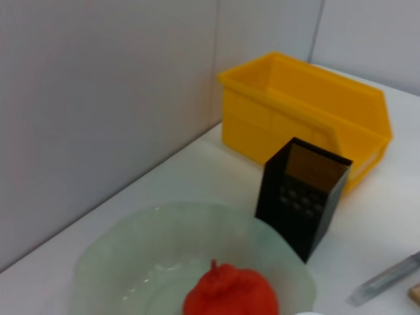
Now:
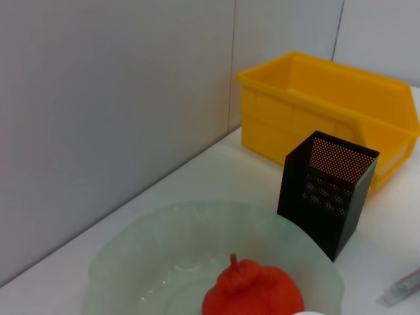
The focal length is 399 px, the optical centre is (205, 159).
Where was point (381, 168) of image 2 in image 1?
[354, 172]
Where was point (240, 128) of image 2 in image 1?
[221, 126]
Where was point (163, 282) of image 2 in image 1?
[145, 281]
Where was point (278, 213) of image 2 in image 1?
[256, 216]
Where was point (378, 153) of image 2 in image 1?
[351, 161]
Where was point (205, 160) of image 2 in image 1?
[185, 158]
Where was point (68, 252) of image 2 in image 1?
[50, 251]
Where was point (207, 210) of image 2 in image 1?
[188, 212]
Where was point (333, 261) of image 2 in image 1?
[306, 262]
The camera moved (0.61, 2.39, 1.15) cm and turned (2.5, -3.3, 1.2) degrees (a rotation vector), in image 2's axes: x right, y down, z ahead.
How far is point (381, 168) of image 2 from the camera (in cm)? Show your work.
Match in image 1: (354, 172)
Lens distortion: small
With the camera's turn undone = (354, 172) rotated by (-2.5, 3.3, -1.2) degrees = (382, 187)
Disparity in y = 187 - 168 = 19 px
Pixels from centre = 187 - 159 = 28 px
Depth = (focal length * move down - pixels from centre * move ahead) / disparity = (399 * 2.39 - 28 * 1.15) / 19 = (953.61 - 32.2) / 19 = 921.41 / 19 = 48.5 cm
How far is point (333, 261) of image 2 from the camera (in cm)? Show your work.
Match in image 1: (306, 262)
Lens distortion: small
With the camera's turn undone = (306, 262) rotated by (-2.5, 3.3, -1.2) degrees = (335, 280)
Disparity in y = 280 - 261 = 19 px
Pixels from centre = 280 - 159 = 121 px
Depth = (focal length * move down - pixels from centre * move ahead) / disparity = (399 * 2.39 - 121 * 1.15) / 19 = (953.61 - 139.15) / 19 = 814.46 / 19 = 42.9 cm
